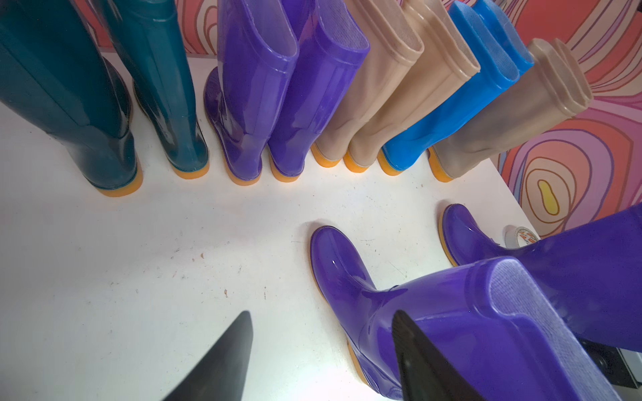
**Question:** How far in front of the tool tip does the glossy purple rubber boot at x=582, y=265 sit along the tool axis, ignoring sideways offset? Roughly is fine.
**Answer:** I'd say 17 cm.

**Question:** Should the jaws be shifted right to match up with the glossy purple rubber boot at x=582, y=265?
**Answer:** yes

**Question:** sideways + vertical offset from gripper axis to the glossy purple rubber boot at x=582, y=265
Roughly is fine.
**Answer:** It's 36 cm to the right and 13 cm down.

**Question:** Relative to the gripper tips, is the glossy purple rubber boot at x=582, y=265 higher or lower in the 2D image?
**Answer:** The glossy purple rubber boot at x=582, y=265 is higher in the 2D image.

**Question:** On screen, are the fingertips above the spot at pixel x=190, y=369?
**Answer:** Yes.

